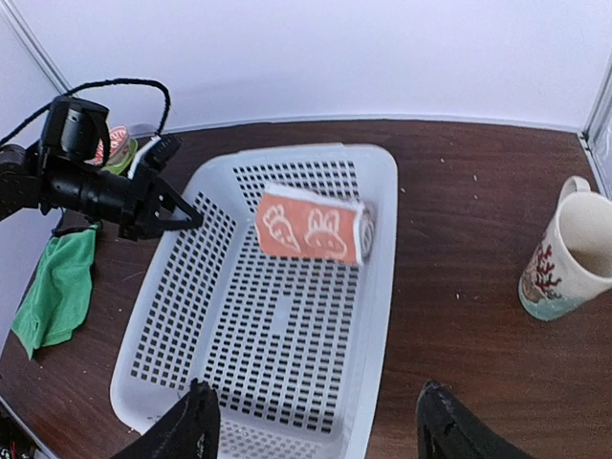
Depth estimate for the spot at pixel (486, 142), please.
46.6 centimeters
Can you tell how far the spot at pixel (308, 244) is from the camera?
37.5 centimeters
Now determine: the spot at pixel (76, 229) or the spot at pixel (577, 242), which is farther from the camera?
the spot at pixel (76, 229)
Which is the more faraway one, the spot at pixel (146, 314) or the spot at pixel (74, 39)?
the spot at pixel (74, 39)
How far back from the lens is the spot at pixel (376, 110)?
56.0 centimeters
